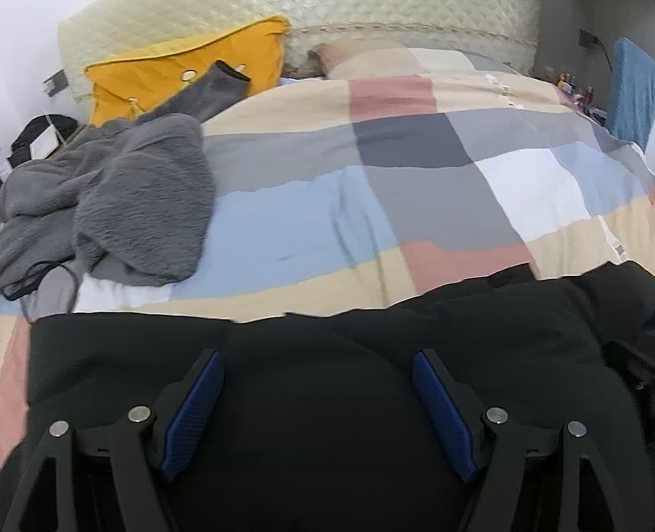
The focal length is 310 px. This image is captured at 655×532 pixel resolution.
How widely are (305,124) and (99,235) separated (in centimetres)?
37.5

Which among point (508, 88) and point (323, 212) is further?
point (508, 88)

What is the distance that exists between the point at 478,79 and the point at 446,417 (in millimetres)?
769

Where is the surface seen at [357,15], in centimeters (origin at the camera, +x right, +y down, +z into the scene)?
(9.8, -76.5, 69.5)

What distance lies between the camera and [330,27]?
0.72 metres

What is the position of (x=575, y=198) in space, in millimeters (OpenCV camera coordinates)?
(386, -107, 350)

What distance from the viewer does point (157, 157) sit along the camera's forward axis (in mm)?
349

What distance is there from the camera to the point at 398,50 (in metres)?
0.65

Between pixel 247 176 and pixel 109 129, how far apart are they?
42.7cm

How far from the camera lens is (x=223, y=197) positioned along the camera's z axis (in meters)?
0.39

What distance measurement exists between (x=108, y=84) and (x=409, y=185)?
89.3 cm

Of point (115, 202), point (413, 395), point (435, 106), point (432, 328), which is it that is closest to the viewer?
point (413, 395)

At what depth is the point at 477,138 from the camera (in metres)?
0.45

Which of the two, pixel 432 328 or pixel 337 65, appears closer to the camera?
pixel 432 328

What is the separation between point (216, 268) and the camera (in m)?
0.32

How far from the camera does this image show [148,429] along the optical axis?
0.210 ft

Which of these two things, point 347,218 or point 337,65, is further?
point 337,65

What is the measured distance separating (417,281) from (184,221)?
0.878 ft

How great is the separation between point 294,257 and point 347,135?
26.4 centimetres

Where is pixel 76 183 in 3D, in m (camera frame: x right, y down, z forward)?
(-0.391, -0.133, 0.345)

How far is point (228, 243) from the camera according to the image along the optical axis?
342 millimetres

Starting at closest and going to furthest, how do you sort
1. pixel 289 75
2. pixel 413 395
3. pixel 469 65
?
pixel 413 395 < pixel 469 65 < pixel 289 75

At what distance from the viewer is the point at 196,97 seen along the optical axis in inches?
22.93
